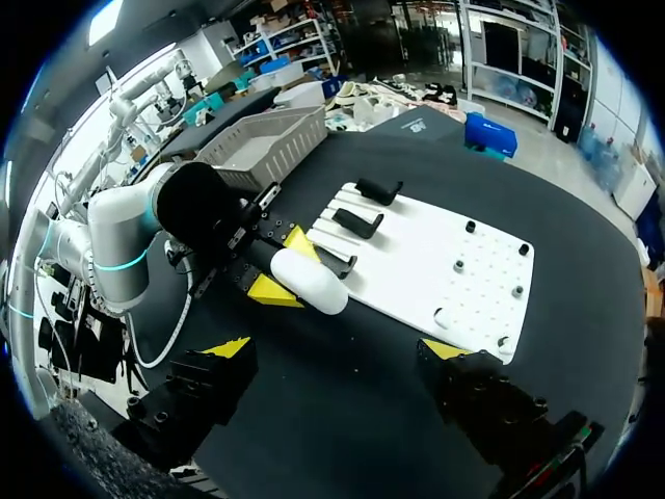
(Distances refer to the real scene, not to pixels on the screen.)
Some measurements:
line length the point at [357, 78] to the point at [334, 310]: 157 inches
3D dist the point at [284, 310] to the point at [250, 143]: 22 inches
the point at [361, 77] behind the point at [468, 178] (depth): 95 inches
depth of the point at [250, 143]: 22 inches
